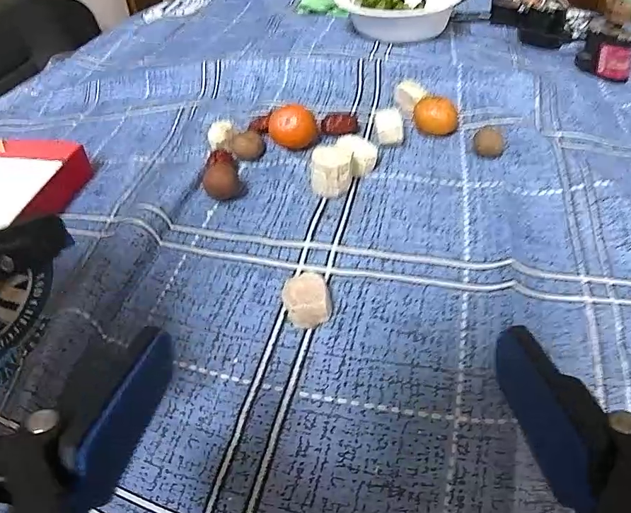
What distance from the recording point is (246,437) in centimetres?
16.1

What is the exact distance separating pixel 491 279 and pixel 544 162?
0.363ft

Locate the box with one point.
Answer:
(54,163)

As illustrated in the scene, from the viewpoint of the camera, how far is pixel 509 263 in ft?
0.662

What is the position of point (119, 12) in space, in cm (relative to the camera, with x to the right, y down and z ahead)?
(-75.7, -90.3, 134.3)

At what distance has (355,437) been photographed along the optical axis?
155mm

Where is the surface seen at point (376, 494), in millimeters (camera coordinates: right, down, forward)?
(21, 85, 137)

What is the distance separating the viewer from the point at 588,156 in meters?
0.248

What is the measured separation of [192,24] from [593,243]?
0.589 meters

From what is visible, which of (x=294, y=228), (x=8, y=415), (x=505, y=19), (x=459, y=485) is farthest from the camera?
(x=505, y=19)

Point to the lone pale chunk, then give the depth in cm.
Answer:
(307, 301), 19.4 cm

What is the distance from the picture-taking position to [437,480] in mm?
136

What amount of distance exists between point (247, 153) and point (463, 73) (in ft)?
0.682

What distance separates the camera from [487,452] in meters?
0.140

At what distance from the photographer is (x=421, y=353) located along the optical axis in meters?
0.177

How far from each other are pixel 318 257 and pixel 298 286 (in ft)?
0.119

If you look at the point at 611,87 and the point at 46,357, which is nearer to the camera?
the point at 46,357

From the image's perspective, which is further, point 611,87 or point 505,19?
point 505,19

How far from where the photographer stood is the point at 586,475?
59 millimetres
